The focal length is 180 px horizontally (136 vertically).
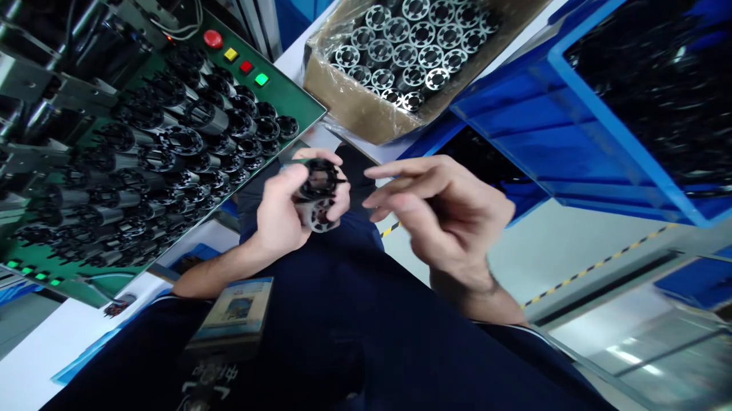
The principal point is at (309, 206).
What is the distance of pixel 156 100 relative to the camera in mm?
229

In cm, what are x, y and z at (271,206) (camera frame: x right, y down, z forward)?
(-2.9, 0.0, 13.9)

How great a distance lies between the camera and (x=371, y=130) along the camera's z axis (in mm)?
392

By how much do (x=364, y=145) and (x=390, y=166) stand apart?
388 millimetres

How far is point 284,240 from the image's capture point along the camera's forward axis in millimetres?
163

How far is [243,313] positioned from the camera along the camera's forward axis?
0.629ft

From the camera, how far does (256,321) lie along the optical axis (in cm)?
17.8

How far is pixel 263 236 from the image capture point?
16.1cm

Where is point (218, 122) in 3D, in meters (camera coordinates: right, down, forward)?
(-0.123, -0.152, 0.246)

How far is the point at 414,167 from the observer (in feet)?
0.46

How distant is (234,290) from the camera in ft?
0.76

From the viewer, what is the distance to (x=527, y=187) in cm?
44.2

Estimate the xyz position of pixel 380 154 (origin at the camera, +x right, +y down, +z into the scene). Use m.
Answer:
(0.191, -0.186, 0.488)

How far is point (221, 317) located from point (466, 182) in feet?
0.89

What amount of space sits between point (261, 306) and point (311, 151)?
0.22m

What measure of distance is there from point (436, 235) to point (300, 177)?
0.11 metres
